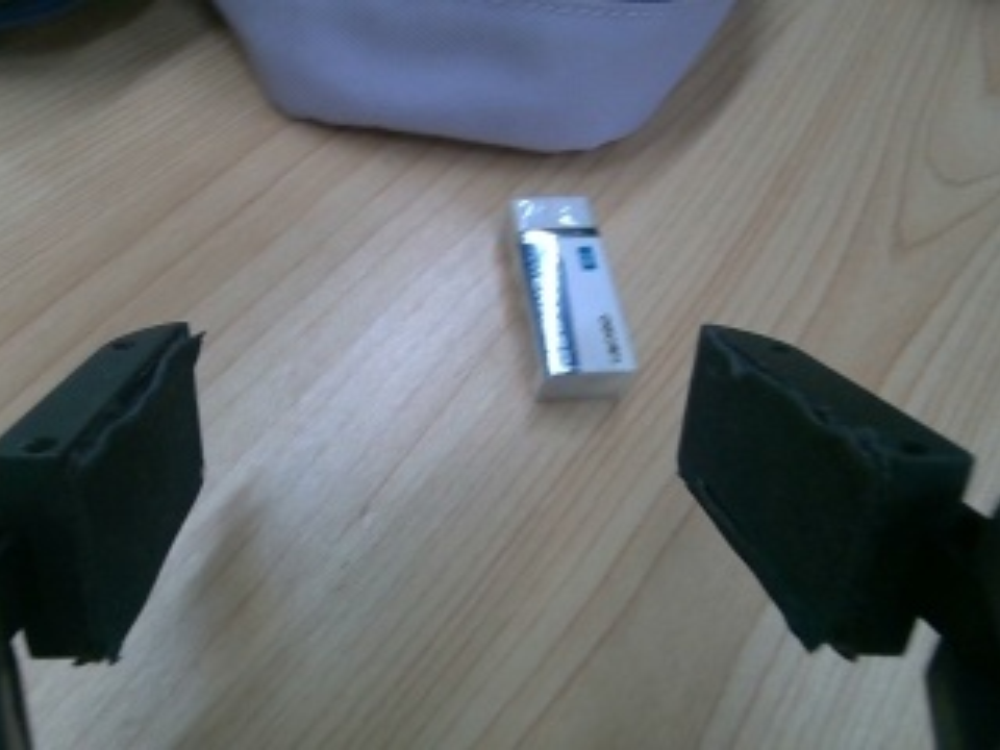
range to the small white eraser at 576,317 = 13.0cm
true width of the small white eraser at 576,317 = 1.8cm
